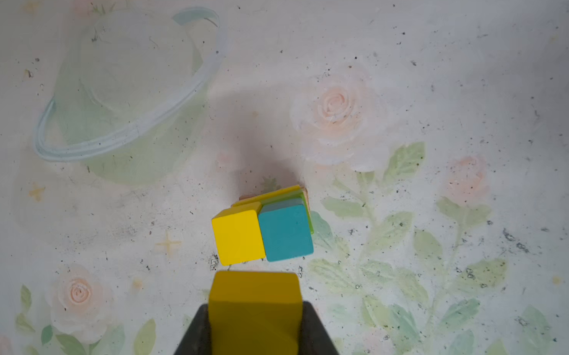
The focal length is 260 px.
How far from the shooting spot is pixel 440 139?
28.8cm

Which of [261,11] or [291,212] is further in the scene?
[261,11]

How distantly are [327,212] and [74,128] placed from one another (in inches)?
12.62

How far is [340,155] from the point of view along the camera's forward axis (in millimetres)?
290

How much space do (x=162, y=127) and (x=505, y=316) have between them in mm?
419

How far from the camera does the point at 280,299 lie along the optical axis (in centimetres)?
8.3

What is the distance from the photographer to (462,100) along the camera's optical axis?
0.937 feet

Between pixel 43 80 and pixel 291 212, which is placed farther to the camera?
pixel 43 80

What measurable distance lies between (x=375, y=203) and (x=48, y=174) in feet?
1.30

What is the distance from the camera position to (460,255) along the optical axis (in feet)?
0.97

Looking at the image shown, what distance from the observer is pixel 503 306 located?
30.0 centimetres

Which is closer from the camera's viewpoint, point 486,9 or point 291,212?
point 291,212

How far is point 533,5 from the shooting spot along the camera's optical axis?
0.28 metres

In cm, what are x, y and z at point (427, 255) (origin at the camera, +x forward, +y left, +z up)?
(29.7, -15.0, -7.7)

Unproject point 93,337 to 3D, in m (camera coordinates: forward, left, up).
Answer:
(0.309, 0.246, -0.194)

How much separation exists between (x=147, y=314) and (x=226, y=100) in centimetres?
26.4

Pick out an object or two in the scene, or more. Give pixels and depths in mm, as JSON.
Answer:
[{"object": "tower", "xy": [263, 226], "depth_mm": 161}, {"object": "teal cube", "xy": [286, 234], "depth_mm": 162}, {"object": "yellow cube", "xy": [254, 333], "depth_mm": 82}]

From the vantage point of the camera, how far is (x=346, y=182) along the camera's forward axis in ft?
0.96
